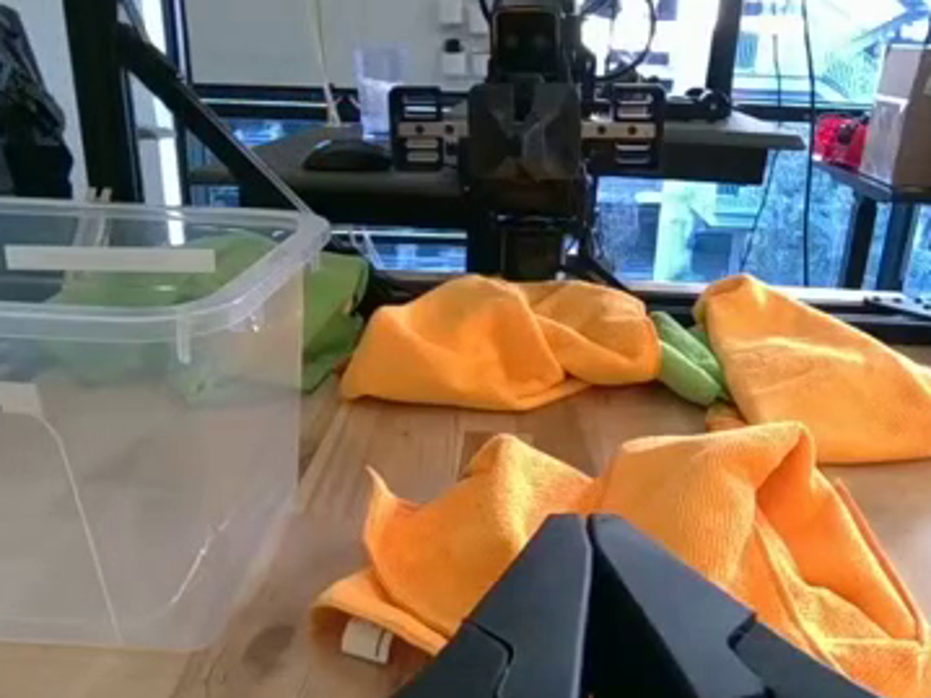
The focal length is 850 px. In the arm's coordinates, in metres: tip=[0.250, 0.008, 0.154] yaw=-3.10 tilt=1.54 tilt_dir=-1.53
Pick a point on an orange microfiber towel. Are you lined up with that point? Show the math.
Orange microfiber towel: pixel (724, 494)
Where the gripper would land if lowered vertically: below the picture
Error right in the picture ≈ 0.085 m
Error up in the picture ≈ 0.229 m
Picture right, in the arm's axes = (cos(yaw), sin(yaw)) = (cos(-3.10), sin(-3.10)) = (-0.999, -0.042)
Picture up, in the arm's axes = (-sin(yaw), cos(yaw)) = (0.042, -0.999)
Move = error right × picture right + error up × picture up = 0.085 × (-0.999, -0.042) + 0.229 × (0.042, -0.999) = (-0.075, -0.232) m
New position = tip + move = (0.250, 0.008) + (-0.075, -0.232) = (0.175, -0.224) m
Distance to move = √((-0.075)² + (-0.232)²) = 0.244 m
Lined up (within 0.02 m)? 0.244 ≥ 0.02, so no
